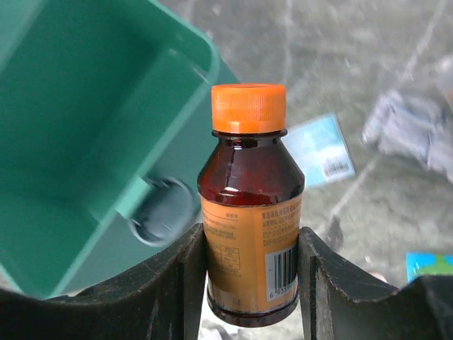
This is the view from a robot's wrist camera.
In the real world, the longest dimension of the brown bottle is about 9.3 centimeters.
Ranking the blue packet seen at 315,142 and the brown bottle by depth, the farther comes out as the blue packet.
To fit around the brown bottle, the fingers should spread 3.7 centimeters.
